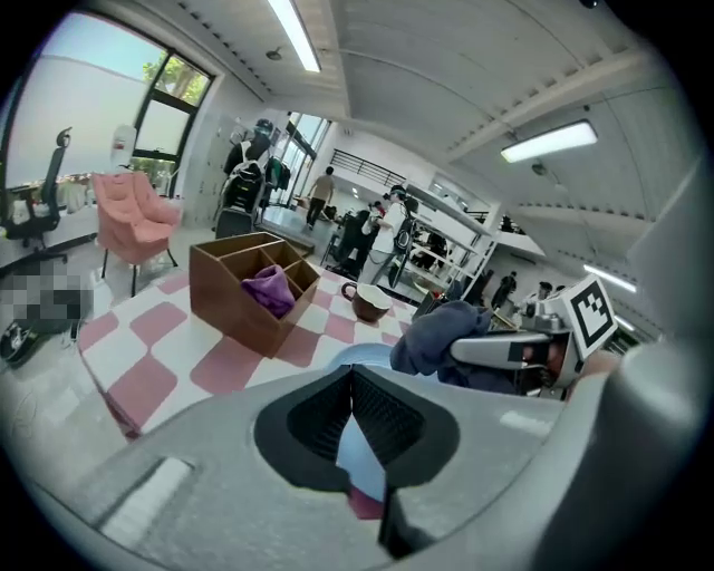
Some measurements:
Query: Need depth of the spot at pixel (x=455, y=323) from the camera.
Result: 0.165 m
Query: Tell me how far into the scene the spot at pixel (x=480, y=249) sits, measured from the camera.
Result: 2.890 m
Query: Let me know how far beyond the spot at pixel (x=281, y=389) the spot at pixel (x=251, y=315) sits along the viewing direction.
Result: 0.128 m
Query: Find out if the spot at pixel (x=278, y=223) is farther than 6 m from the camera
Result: No
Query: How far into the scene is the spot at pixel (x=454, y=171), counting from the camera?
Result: 2.552 m
